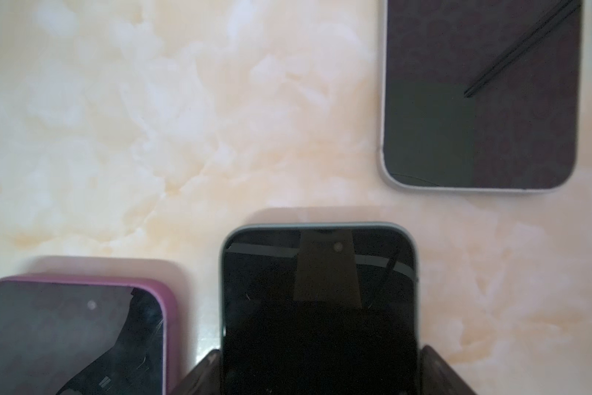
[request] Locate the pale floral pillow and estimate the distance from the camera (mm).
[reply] pale floral pillow not visible
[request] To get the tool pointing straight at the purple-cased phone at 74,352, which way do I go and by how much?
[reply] left by 84 mm, up by 11 mm
